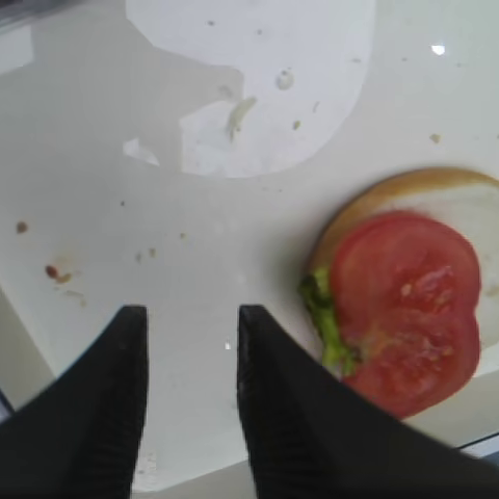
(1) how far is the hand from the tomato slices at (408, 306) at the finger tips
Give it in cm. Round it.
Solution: 10
